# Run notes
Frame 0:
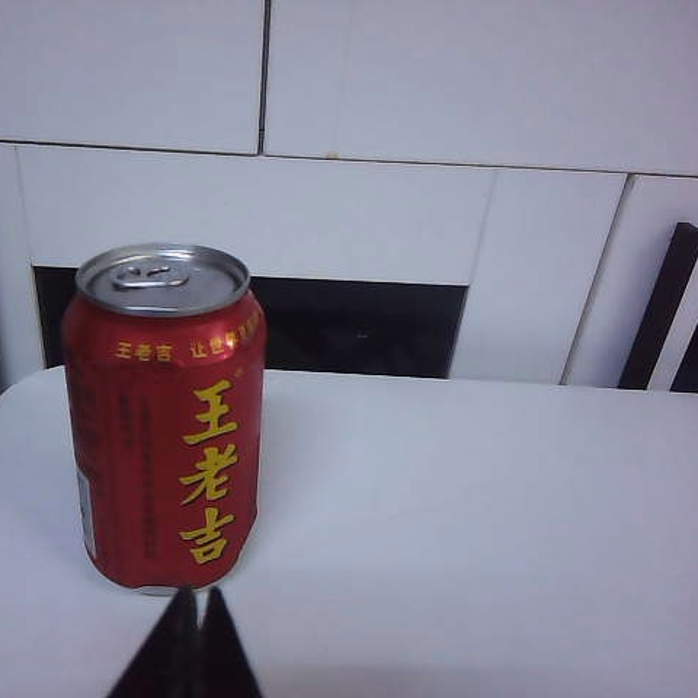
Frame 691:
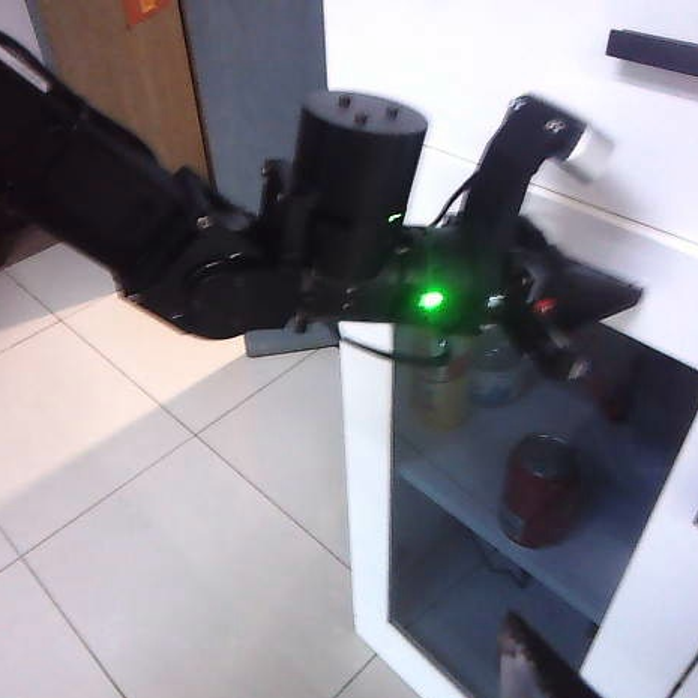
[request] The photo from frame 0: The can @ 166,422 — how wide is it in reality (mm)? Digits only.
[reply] 60
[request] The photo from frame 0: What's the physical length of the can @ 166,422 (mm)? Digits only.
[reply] 118
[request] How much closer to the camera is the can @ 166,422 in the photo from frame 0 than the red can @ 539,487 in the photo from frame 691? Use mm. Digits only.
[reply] 439
